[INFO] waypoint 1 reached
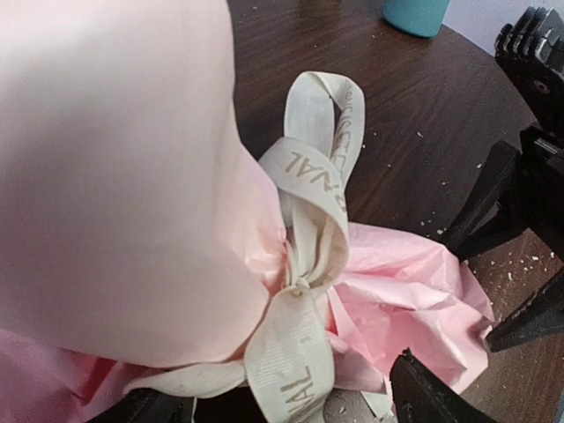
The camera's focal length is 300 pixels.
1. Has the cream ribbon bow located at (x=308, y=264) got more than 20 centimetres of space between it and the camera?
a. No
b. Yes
a
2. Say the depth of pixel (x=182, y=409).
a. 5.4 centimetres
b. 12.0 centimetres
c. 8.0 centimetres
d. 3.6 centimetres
c
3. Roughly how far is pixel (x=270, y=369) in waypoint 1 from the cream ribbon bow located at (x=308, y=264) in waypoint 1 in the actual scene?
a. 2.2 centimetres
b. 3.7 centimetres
b
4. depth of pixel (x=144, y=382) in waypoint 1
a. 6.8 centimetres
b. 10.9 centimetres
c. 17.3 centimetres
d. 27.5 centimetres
a
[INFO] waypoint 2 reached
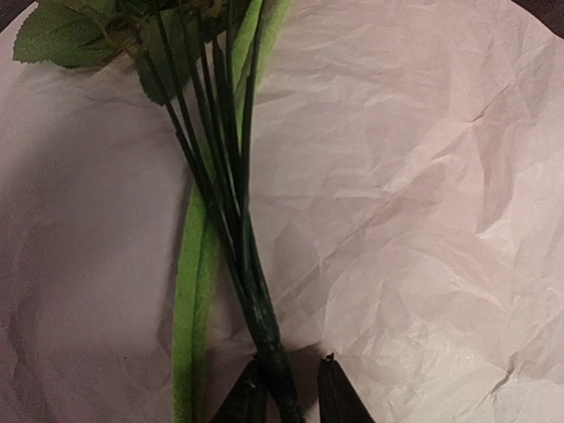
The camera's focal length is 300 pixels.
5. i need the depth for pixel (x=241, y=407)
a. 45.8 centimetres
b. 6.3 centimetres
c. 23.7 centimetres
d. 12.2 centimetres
b
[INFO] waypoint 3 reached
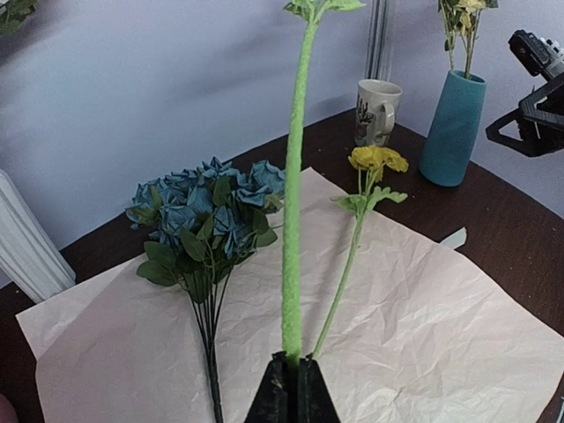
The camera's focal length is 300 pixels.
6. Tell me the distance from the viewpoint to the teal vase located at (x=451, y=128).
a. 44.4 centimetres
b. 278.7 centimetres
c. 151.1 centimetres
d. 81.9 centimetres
a
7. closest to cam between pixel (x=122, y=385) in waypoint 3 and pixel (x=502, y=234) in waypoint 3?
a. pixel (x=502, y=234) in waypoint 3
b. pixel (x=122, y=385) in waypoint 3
b
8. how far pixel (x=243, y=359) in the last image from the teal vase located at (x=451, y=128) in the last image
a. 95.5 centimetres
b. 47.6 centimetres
b
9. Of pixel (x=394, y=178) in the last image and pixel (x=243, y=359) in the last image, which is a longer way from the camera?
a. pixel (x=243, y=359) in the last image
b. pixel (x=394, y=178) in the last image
b
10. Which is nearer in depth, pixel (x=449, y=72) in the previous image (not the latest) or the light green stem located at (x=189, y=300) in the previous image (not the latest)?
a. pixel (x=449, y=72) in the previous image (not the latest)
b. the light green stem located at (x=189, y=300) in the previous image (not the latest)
b
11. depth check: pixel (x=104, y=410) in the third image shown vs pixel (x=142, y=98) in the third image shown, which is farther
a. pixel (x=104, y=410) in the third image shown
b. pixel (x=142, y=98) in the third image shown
b
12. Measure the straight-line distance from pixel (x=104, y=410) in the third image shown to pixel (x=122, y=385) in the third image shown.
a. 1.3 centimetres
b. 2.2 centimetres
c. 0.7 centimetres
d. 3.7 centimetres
d
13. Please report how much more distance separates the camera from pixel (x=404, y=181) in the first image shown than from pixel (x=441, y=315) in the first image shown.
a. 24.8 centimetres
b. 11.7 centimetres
b
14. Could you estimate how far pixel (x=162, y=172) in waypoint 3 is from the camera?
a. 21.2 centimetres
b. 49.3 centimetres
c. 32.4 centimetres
b
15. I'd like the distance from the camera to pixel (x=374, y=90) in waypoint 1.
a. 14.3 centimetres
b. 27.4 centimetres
b
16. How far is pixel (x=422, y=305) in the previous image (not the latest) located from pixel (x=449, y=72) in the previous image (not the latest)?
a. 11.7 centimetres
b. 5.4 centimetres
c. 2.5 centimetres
a
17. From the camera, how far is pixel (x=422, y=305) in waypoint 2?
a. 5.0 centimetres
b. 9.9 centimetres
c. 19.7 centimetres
b
